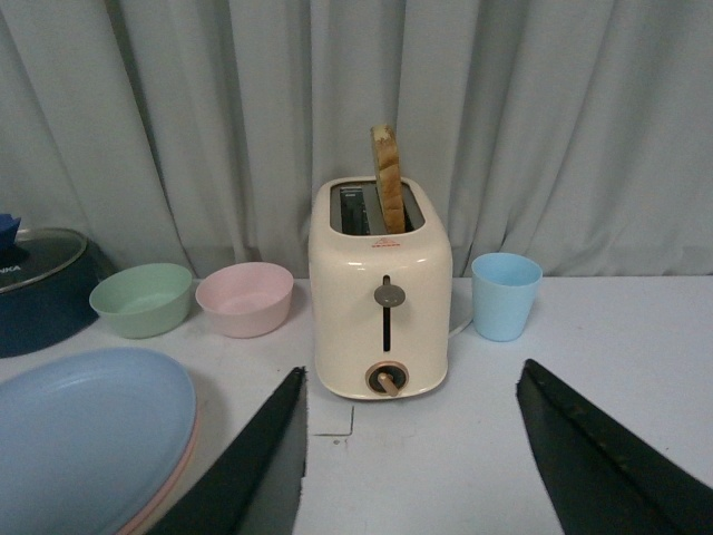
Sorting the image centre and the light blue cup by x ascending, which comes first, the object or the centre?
the centre
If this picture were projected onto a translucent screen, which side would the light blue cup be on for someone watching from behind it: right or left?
left
